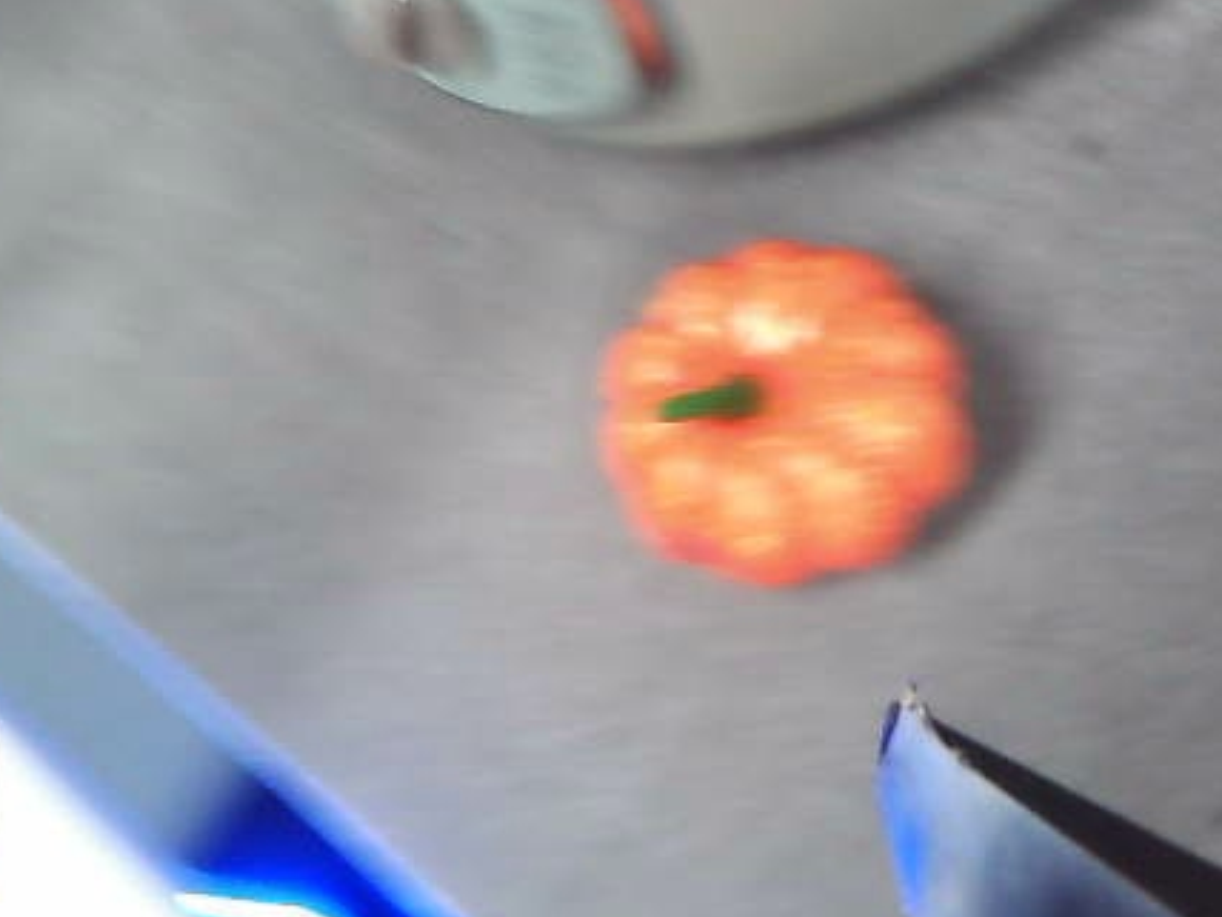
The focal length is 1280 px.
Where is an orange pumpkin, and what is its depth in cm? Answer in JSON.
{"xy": [786, 432], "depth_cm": 29.1}
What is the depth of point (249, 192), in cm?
41.6
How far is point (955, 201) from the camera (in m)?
0.338
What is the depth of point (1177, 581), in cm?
29.4
